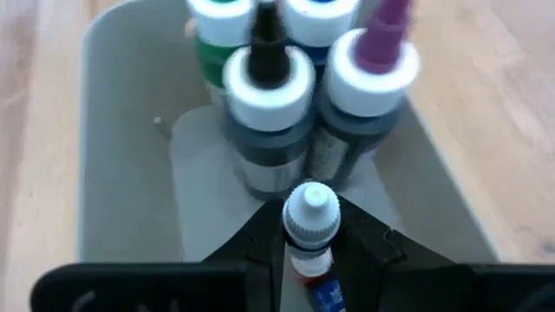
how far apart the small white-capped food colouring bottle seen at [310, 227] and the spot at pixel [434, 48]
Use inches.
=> 8.3 inches.
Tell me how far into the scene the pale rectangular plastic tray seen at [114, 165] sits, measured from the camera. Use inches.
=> 4.5 inches.
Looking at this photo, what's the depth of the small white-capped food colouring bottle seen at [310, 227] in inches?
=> 3.2 inches.
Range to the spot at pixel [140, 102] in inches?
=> 5.9 inches.
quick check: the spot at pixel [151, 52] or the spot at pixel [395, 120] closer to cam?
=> The spot at pixel [395, 120].
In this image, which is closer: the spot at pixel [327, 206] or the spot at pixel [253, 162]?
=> The spot at pixel [327, 206].
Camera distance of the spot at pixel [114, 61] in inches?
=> 5.0 inches.
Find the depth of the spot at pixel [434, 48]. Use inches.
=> 8.8 inches.
